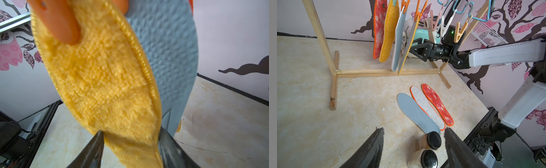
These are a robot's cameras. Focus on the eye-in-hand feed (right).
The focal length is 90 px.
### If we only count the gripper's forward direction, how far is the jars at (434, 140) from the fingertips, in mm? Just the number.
108

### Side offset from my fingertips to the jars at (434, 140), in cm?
6.3 right

